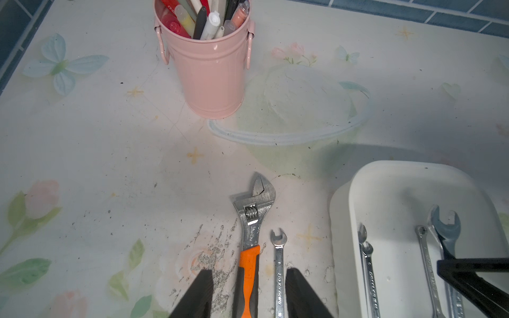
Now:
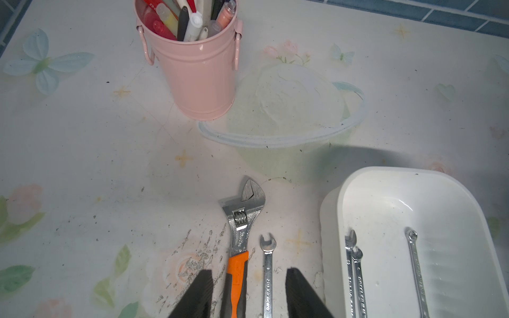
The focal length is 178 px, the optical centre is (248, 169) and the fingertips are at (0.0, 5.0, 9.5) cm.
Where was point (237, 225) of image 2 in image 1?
[248, 219]
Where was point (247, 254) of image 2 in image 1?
[258, 249]
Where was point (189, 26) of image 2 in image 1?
[207, 25]
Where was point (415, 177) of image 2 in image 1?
[424, 171]
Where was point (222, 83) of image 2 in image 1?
[233, 82]
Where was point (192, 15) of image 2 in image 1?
[210, 14]
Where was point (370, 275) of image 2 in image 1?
[381, 270]
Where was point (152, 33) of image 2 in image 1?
[170, 32]
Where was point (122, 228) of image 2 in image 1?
[136, 223]
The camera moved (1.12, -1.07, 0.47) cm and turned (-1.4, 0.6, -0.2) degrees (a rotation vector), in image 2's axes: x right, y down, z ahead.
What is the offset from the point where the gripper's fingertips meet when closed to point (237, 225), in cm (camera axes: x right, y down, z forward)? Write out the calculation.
In image 1: (248, 219)
Lens distortion: small, but non-square pixels can throw off triangulation
Depth by eye ≈ 22.0 cm
Right of the camera ≈ -1.4 cm
Down from the camera ≈ 6.3 cm
Offset = (right, down, depth) - fingertips = (-1.4, 6.3, 22.0) - (0.0, 5.0, 9.5) = (-1.4, 1.3, 12.5) cm
Between the fingers? no
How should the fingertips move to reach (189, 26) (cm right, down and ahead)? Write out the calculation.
In image 1: (207, 25)
Lens distortion: small
Corrected for the turn = (207, 25) rotated by (1.4, -0.6, 0.2) degrees = (205, 17)
Disparity in x = 205 - 189 = 16 px
Pixels from centre = 205 - 248 = -43 px
Depth = (focal length · move right - pixels from centre · move ahead) / disparity = (178 · 1.12 - (-43) · 0.47) / 16 = (199.36 - (-20.21)) / 16 = 219.57 / 16 = 13.7 cm
Right of the camera ≈ -4.5 cm
Down from the camera ≈ -10.3 cm
Offset = (right, down, depth) - fingertips = (-4.5, -10.3, 13.7) - (0.0, 5.0, 9.5) = (-4.5, -15.3, 4.2) cm
Between the fingers? no
